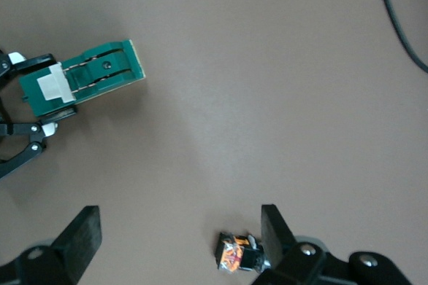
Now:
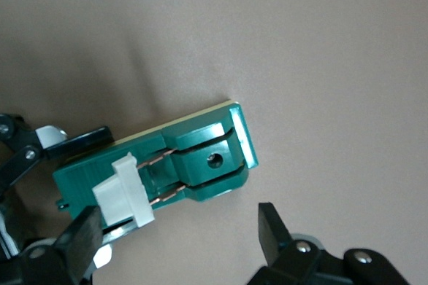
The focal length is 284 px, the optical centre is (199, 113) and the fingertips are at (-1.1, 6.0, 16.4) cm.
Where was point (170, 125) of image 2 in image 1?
[86, 50]
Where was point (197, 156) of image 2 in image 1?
[95, 62]
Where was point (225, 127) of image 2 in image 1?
[113, 46]
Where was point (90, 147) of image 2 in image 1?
[42, 65]
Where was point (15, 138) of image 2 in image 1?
out of view
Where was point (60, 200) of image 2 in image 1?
[23, 94]
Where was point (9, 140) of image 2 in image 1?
out of view
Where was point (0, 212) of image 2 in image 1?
out of view
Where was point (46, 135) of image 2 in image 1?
[14, 57]
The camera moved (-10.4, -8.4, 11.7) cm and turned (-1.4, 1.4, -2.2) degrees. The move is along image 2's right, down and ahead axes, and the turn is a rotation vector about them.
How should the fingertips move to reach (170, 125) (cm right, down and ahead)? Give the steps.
Match in image 1: (86, 50)
Lens distortion: small
With the camera's turn undone = (86, 50) rotated by (1.4, -1.4, 2.2) degrees = (80, 37)
Parallax in x = 80 - 170 = -90 px
Pixels from centre = 80 - 199 = -119 px
Depth = (focal length · move right - pixels from centre · move ahead) / parallax = (284 · (-10.4) - (-119) · 11.7) / (-90) = (-2953.6 - (-1392.3)) / (-90) = -1561.3 / (-90) = 17.3 cm
Right of the camera = (x - centre x) · depth / focal length = (170 - 199) · 17.3 / 284 = -1.8 cm
Down from the camera = (y - centre y) · depth / focal length = (125 - 113) · 17.3 / 284 = 0.7 cm
From the fingertips = (right, down, depth) - fingertips = (-1.8, 0.7, 17.3) - (-1.1, 6.0, 16.4) = (-0.7, -5.3, 0.9) cm
Between the fingers? no
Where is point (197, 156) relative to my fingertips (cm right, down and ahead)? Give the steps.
Match in image 1: (95, 62)
Lens distortion: small
With the camera's turn undone = (95, 62) rotated by (1.4, -1.4, 2.2) degrees = (89, 50)
Parallax in x = 89 - 197 = -108 px
Pixels from centre = 89 - 199 = -110 px
Depth = (focal length · move right - pixels from centre · move ahead) / parallax = (284 · (-10.4) - (-110) · 11.7) / (-108) = (-2953.6 - (-1287)) / (-108) = -1666.6 / (-108) = 15.4 cm
Right of the camera = (x - centre x) · depth / focal length = (197 - 199) · 15.4 / 284 = -0.1 cm
Down from the camera = (y - centre y) · depth / focal length = (156 - 113) · 15.4 / 284 = 2.3 cm
From the fingertips = (right, down, depth) - fingertips = (-0.1, 2.3, 15.4) - (-1.1, 6.0, 16.4) = (1.0, -3.7, -1.0) cm
Between the fingers? no
